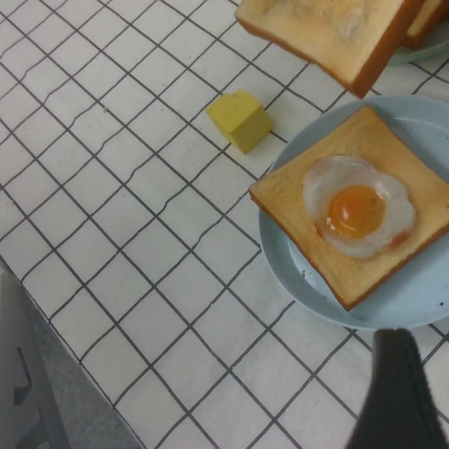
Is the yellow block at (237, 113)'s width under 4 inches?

yep

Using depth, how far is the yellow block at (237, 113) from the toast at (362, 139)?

around 4.2 inches

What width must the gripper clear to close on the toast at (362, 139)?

around 4.4 inches

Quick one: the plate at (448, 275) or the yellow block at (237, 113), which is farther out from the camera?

the yellow block

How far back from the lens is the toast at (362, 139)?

around 17.1 inches

